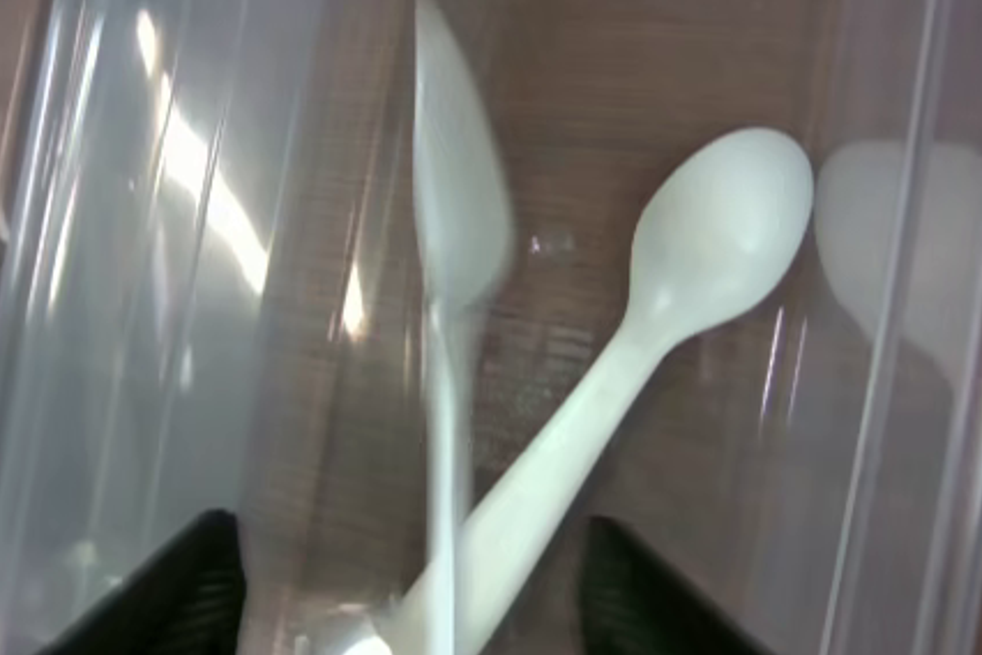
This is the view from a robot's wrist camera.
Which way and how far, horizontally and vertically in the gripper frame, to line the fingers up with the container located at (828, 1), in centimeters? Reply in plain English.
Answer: The gripper should go 10.1 cm right and 5.7 cm up.
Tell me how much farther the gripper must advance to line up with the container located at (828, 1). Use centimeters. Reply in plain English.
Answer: 12.2 cm more.
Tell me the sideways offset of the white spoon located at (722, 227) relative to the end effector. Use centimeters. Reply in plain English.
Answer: 7.0 cm right, approximately.
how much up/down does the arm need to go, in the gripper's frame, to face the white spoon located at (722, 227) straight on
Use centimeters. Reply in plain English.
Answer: Approximately 1.1 cm up.
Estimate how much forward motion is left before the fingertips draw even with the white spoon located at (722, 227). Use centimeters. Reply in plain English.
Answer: 8.7 cm from the fingertips.
